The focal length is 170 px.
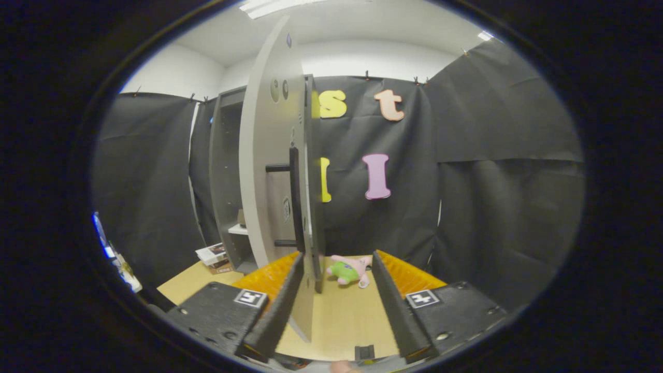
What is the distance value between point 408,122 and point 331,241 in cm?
101.8

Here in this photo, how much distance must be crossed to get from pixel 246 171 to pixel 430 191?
3.532 ft

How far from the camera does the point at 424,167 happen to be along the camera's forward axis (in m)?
0.96

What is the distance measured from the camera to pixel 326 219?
3.397 feet

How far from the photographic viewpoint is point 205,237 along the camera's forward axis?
1045 millimetres

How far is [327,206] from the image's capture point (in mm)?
1025

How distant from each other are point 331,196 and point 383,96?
0.84m

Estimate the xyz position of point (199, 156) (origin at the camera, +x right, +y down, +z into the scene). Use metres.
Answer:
(-1.040, -0.322, 0.945)

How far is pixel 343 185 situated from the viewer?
39.73 inches

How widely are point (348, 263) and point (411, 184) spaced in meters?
0.67

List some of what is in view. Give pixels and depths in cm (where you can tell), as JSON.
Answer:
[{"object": "cabinet door", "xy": [269, 171]}, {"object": "shoe cabinet", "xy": [228, 175], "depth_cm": 58.9}, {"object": "light wooden floor", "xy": [346, 321]}]

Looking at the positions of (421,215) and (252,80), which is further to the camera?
(421,215)

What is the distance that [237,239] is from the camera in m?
0.62

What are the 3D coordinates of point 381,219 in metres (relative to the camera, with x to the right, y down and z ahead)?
(0.283, 0.192, 1.026)

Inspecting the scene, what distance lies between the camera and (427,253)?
1025 millimetres

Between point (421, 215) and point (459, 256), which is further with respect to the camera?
point (421, 215)

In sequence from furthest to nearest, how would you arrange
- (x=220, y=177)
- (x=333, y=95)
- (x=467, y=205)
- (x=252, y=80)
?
(x=333, y=95), (x=467, y=205), (x=220, y=177), (x=252, y=80)

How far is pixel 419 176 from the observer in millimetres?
972
